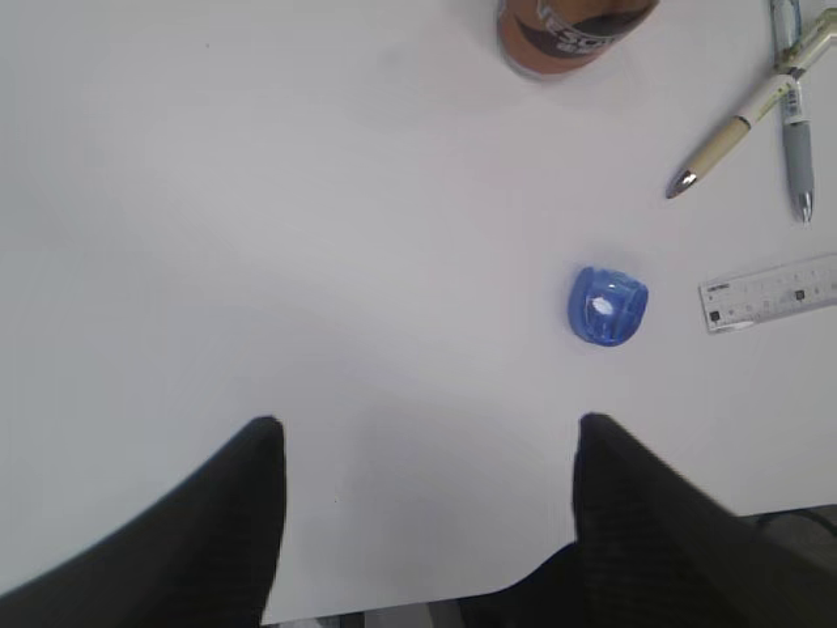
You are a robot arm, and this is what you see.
Question: The blue pencil sharpener at column 608, row 300 sideways from the fingers: how far?
Answer: Right: 0.096 m

Question: In this picture, how far from the camera is the blue pencil sharpener at column 608, row 300?
Answer: About 0.339 m

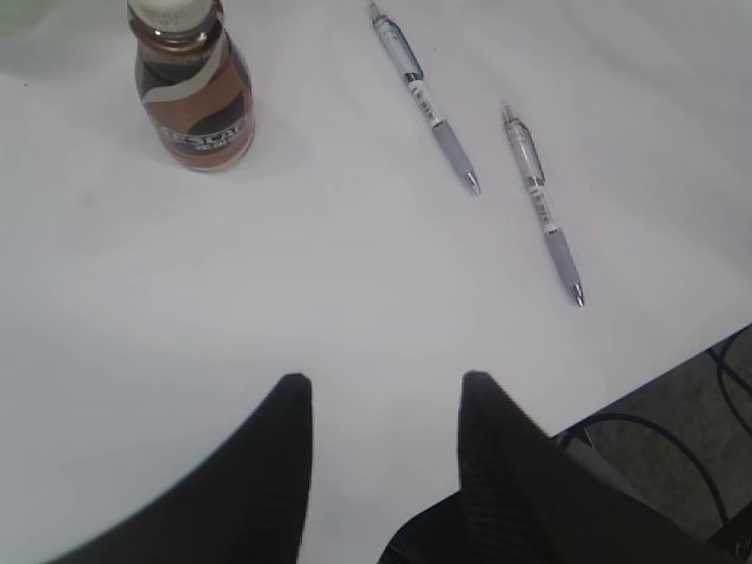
Question: The bottle at column 192, row 71 sideways from the fingers: how far?
Answer: Left: 0.086 m

Question: In this picture, how far from the camera is the bottle at column 192, row 71?
Answer: About 0.260 m

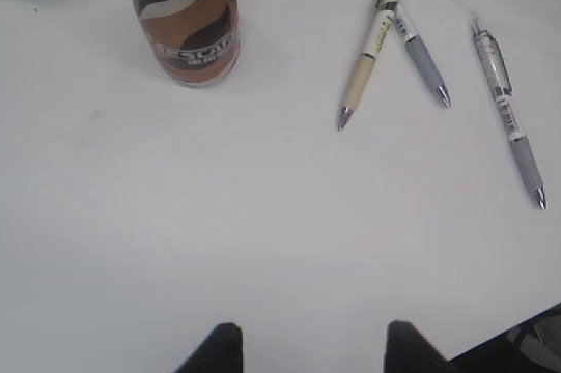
Question: The bottle at column 191, row 29 sideways from the fingers: how far?
Answer: Left: 0.065 m

Question: In this picture, how far from the camera is the bottle at column 191, row 29?
Answer: About 0.278 m

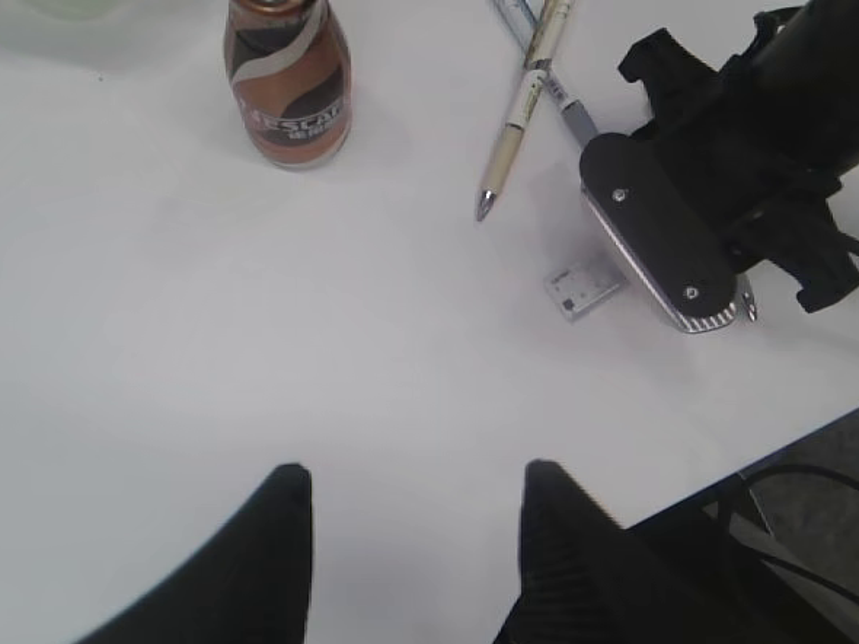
Question: The bottle at column 289, row 61 sideways from the fingers: how far?
Answer: Left: 0.051 m

Question: In this picture, how far from the camera is the bottle at column 289, row 61?
Answer: About 0.298 m

